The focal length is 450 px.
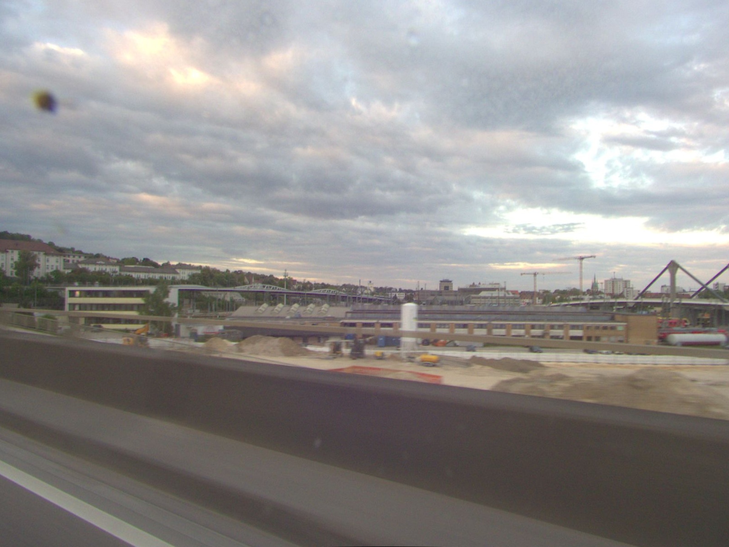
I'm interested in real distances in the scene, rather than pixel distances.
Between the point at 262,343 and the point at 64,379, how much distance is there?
245ft

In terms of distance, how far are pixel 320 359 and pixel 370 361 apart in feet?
26.4

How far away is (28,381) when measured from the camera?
6239 millimetres

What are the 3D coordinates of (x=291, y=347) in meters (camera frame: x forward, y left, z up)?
(77.94, 12.45, -12.34)

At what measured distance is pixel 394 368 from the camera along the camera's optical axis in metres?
64.4

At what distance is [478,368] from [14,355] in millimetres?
65319

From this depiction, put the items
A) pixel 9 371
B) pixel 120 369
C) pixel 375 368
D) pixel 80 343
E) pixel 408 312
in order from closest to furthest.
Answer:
pixel 120 369, pixel 80 343, pixel 9 371, pixel 375 368, pixel 408 312

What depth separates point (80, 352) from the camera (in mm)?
5716

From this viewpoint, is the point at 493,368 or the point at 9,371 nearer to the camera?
the point at 9,371

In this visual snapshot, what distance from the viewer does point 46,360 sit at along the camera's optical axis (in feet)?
20.0

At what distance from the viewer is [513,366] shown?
237ft

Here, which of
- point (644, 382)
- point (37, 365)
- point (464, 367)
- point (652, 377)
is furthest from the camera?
point (464, 367)

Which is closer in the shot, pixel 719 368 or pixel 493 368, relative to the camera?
pixel 493 368

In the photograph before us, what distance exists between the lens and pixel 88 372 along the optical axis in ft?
17.9

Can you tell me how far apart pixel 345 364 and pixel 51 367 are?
202ft

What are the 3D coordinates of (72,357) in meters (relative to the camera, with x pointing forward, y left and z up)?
(5.76, 3.65, -1.01)

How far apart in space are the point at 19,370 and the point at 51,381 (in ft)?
3.37

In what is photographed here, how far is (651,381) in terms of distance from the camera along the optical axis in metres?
37.0

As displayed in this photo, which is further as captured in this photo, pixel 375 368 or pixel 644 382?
pixel 375 368

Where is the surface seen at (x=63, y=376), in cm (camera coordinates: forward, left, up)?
(579, 377, -125)

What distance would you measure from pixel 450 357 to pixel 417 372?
64.9 feet

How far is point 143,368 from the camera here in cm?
485

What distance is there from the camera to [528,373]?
71682mm
